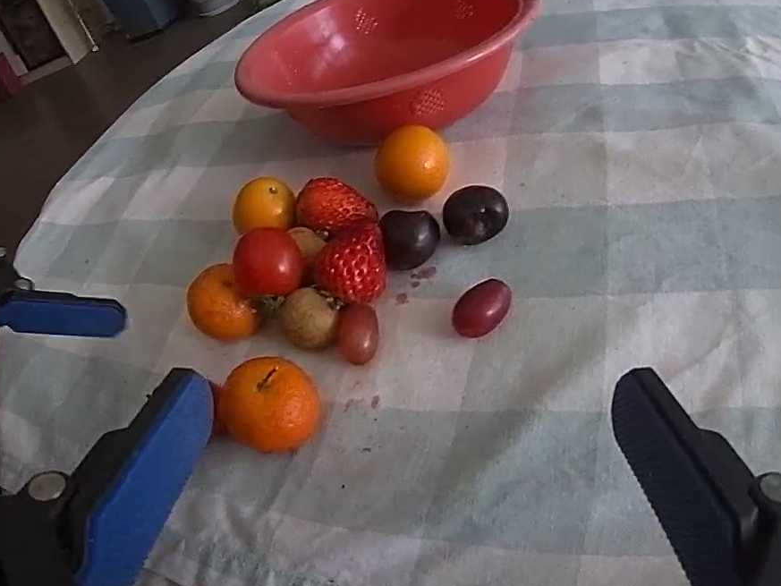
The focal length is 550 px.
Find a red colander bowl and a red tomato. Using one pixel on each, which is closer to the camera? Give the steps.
Red colander bowl: at (389, 53), depth ≈ 39.9 cm
Red tomato: at (265, 259), depth ≈ 22.8 cm
Compare the depths: 22.8 < 39.9
Answer: red tomato
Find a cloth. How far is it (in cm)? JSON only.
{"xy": [747, 210], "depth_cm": 22.0}
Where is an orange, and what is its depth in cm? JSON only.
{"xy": [270, 404], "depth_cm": 19.2}
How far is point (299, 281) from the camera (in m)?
0.238
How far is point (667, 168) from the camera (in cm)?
25.2
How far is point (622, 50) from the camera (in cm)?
33.5
